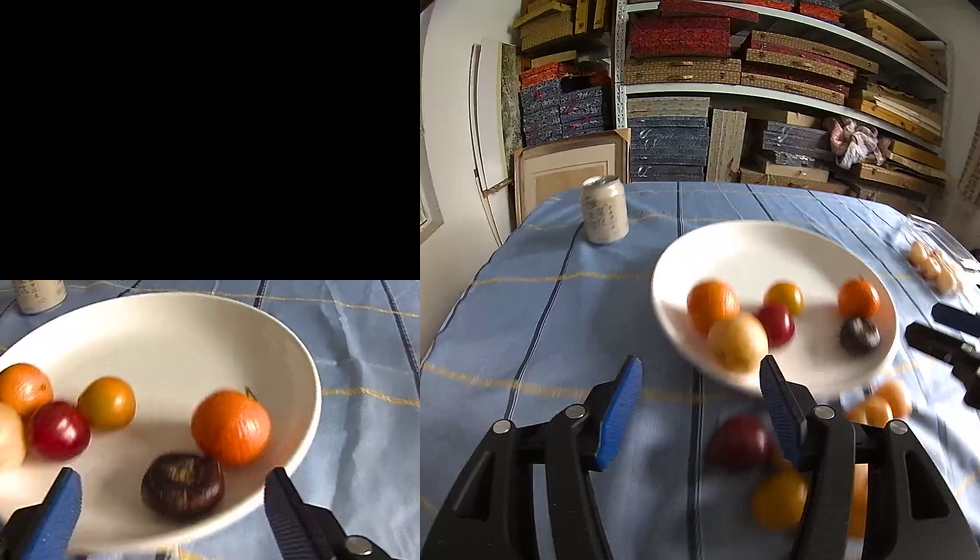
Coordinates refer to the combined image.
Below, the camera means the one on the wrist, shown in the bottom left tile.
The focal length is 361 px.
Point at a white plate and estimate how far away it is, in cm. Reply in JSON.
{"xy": [153, 333], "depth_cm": 33.3}
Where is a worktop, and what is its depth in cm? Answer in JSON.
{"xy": [411, 351], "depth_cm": 29.2}
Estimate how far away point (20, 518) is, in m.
0.084
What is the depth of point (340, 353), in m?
0.299
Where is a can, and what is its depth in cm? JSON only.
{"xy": [35, 283], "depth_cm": 40.5}
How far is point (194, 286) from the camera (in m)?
0.438
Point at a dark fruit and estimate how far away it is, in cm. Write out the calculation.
Location: (182, 484)
Opposite edges: (140, 487), (224, 487)
Apparent span = 224 - 140 = 84 px
Physical span ≈ 4.4 cm
Distance = focal length * physical span / apparent span = 361 * 4.4 / 84 = 18.9 cm
